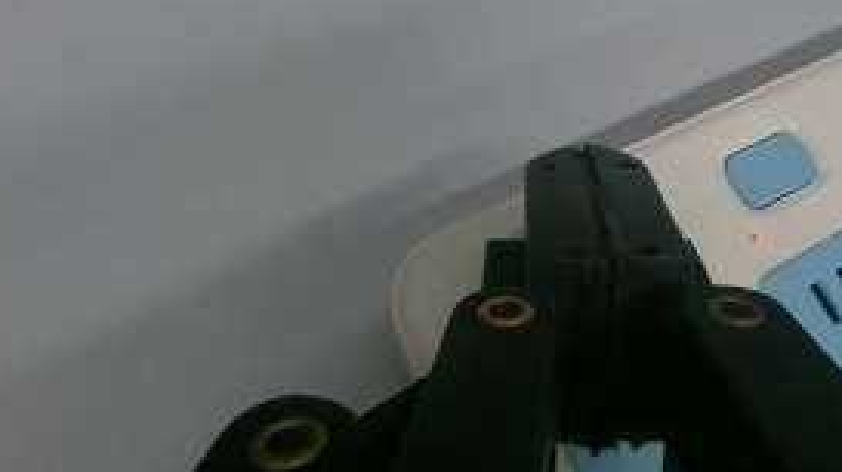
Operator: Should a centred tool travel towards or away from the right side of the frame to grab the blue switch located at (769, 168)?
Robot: towards
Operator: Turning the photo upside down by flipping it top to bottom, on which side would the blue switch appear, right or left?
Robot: right
